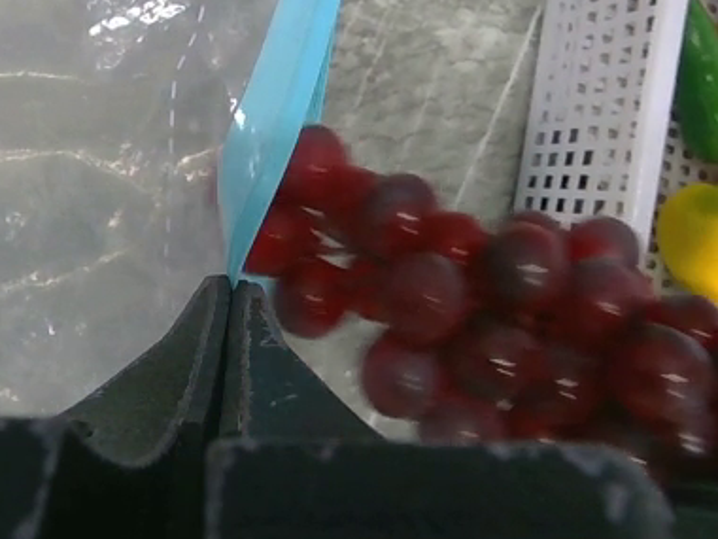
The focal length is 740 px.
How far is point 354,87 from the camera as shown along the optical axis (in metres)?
0.330

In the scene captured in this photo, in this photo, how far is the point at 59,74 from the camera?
0.261 m

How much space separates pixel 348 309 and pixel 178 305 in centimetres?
14.5

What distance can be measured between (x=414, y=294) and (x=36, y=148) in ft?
0.570

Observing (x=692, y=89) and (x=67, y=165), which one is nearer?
(x=67, y=165)

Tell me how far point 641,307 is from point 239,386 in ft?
0.373

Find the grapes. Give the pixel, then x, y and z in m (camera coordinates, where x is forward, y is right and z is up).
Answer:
[495, 337], at (0.167, 0.029, -0.014)

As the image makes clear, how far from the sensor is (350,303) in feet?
0.573

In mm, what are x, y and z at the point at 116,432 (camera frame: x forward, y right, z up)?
(74, -25, -17)

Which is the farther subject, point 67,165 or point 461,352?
point 67,165

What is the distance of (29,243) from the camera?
0.266 meters

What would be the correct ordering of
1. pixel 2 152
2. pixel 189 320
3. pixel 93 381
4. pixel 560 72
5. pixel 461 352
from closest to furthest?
pixel 189 320
pixel 461 352
pixel 2 152
pixel 93 381
pixel 560 72

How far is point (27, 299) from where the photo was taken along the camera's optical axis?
0.269 m

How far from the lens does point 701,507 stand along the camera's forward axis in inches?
6.89

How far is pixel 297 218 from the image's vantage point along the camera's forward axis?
174 mm

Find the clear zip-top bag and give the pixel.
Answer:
[4,72]

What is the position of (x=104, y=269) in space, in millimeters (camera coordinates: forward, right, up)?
(283, -100, 0)

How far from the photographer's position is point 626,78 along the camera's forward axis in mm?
307

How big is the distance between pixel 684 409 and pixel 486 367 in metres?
0.041
